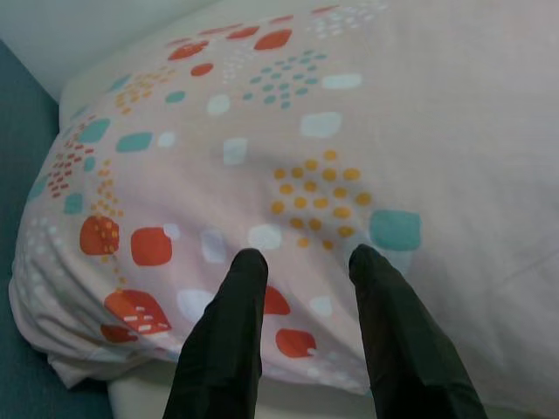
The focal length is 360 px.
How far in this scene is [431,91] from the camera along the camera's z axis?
204 millimetres

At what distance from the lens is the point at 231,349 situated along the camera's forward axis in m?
0.065

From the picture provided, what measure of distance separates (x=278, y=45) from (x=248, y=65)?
3.3 cm

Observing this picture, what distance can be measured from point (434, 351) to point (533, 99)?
17.6 centimetres

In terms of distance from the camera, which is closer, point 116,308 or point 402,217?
point 402,217

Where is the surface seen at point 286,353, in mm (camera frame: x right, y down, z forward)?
(2, 83, 203)

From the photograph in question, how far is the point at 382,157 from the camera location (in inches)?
7.44

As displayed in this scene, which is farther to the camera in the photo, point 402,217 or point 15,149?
point 15,149

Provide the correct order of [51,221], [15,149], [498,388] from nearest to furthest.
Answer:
[498,388]
[51,221]
[15,149]

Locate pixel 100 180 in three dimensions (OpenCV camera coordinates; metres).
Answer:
(-0.130, -0.020, 0.253)

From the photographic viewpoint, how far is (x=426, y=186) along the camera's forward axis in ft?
0.575

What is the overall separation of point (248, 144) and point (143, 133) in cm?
9.2

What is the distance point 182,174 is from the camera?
8.87 inches

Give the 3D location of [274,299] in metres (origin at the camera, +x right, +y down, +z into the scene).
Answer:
(-0.004, 0.050, 0.194)

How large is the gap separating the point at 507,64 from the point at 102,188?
267mm

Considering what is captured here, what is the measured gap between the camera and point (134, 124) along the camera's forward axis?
0.269 m

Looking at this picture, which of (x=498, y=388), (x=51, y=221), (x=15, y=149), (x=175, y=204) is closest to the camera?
(x=498, y=388)

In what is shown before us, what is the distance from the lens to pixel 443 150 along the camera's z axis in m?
0.181

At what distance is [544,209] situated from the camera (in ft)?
0.516

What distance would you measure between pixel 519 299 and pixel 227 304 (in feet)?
0.466

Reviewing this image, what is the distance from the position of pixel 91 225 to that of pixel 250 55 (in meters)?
0.177

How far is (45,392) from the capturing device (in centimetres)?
27.6

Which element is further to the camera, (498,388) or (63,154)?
(63,154)
